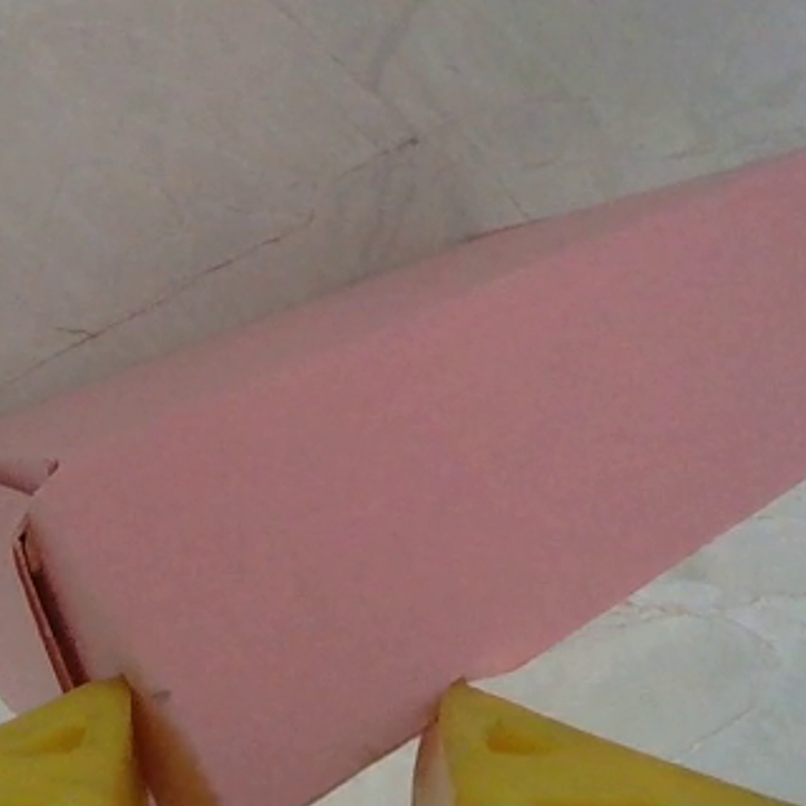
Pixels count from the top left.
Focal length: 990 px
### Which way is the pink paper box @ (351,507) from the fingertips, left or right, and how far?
Right by 0.8 centimeters.

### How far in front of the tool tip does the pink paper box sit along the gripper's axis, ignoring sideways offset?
Roughly 2.0 centimeters.

